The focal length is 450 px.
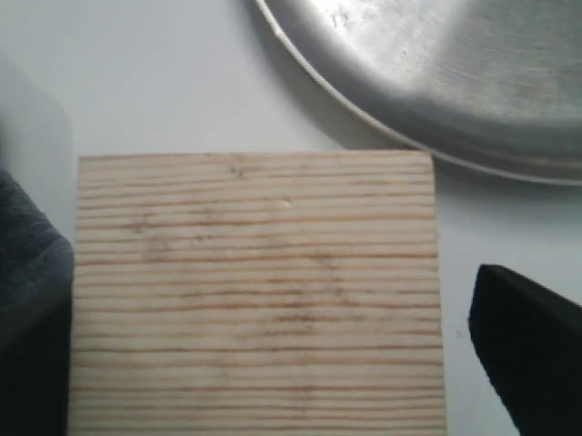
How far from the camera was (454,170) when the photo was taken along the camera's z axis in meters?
0.181

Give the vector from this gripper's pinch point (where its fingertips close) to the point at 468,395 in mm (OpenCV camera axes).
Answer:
(67, 44, 53)

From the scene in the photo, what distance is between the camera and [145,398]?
0.097 meters

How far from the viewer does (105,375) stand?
0.098 m

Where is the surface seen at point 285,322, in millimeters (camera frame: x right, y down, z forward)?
(-1, 27, 98)

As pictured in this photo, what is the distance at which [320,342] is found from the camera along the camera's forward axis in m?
0.097

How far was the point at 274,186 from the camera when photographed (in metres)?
0.101

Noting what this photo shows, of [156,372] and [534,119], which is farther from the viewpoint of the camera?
[534,119]

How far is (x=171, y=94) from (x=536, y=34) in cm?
15.1

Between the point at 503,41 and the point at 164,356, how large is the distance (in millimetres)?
172

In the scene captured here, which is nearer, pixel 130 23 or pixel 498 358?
pixel 498 358

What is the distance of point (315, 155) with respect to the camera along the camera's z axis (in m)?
0.101

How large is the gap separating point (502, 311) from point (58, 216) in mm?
167

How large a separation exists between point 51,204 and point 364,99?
0.136 metres

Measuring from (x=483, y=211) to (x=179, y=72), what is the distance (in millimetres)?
138

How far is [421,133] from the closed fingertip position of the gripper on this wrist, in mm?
94

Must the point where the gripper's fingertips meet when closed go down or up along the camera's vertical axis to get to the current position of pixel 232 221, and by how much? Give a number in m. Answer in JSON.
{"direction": "up", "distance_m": 0.027}

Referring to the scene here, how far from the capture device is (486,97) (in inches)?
7.09

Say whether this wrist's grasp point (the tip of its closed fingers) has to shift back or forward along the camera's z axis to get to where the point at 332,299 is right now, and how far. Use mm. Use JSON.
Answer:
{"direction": "back", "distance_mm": 22}

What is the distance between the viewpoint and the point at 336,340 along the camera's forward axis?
0.097 m

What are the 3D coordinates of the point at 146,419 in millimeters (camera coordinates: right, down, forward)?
(-31, 48, 97)

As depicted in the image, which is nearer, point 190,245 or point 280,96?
point 190,245

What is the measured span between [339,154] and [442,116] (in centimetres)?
9.5

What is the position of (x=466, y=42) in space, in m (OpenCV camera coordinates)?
(0.071, -0.063, 0.183)

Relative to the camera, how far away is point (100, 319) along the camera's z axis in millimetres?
100
